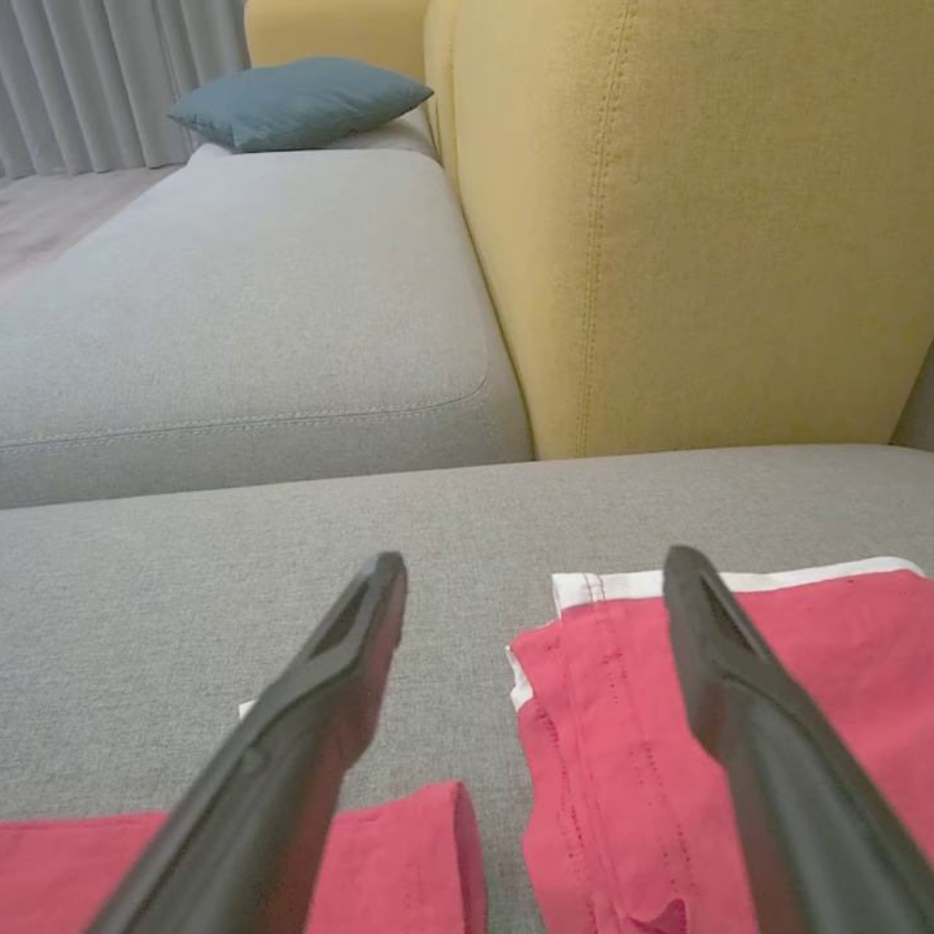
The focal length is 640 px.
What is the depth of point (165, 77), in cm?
287.5
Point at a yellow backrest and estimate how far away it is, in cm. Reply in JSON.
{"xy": [728, 153], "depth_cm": 38.1}
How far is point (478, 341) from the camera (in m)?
0.61
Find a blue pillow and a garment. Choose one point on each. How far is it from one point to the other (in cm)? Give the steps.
Blue pillow: at (308, 101), depth: about 134.7 cm
Garment: at (631, 834), depth: about 16.1 cm
Gap across the image: about 108.9 cm
Depth gap = 134.7 - 16.1 = 118.6 cm
Distance = sqrt(gap across the image^2 + depth gap^2) = sqrt(108.9^2 + 118.6^2) = 161.0 cm
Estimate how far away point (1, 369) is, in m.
0.53
